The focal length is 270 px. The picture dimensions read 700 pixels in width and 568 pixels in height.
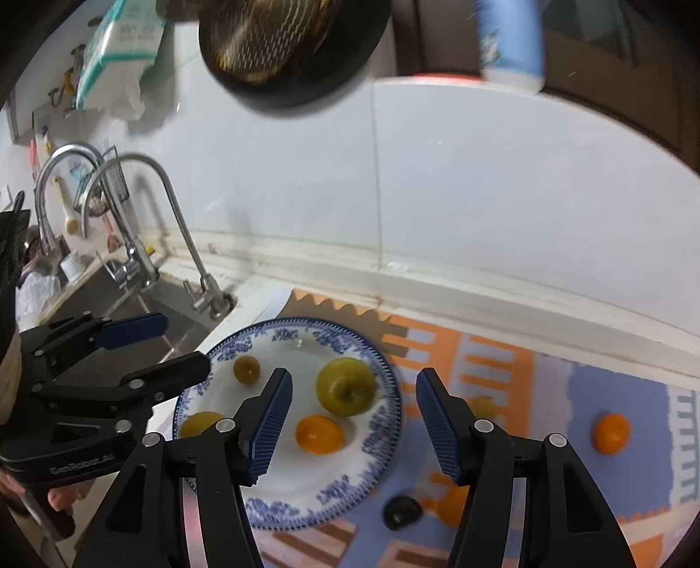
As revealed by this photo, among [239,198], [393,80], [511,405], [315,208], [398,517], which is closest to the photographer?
[398,517]

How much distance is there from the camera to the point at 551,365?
222mm

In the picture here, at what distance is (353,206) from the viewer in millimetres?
279

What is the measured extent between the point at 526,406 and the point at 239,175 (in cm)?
42.8

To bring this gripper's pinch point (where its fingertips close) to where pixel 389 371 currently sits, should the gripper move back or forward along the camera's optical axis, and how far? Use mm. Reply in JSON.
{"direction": "forward", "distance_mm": 106}

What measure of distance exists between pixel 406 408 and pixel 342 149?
9.94 inches

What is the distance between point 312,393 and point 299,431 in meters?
0.05

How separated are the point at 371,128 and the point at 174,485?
0.28 metres

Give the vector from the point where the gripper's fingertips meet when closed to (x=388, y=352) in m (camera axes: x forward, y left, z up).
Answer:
(0.139, -0.033, -0.016)

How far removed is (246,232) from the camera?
379mm

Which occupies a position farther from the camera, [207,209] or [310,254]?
[207,209]

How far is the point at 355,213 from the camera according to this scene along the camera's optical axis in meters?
0.28

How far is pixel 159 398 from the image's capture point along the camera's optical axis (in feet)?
0.30

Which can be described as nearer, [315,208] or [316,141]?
[316,141]

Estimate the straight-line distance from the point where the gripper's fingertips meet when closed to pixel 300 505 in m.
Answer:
0.12

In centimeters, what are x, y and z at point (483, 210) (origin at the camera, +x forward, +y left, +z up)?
(22.0, -12.0, 8.4)

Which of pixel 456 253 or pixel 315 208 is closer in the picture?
pixel 456 253

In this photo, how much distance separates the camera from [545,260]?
21.7 cm

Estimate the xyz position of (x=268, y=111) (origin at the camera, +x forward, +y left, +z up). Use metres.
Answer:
(0.234, 0.095, 0.210)

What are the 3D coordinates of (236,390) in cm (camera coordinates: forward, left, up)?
(24.0, 11.7, -8.9)

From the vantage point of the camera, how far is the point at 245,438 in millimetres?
68

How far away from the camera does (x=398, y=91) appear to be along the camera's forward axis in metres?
0.18

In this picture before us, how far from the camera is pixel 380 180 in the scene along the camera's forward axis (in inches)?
9.70

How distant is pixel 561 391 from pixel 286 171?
0.38m

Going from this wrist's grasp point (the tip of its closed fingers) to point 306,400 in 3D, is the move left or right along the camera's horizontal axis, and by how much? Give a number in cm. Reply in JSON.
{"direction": "left", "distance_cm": 4.4}

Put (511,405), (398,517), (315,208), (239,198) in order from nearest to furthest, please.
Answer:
(398,517) → (511,405) → (315,208) → (239,198)
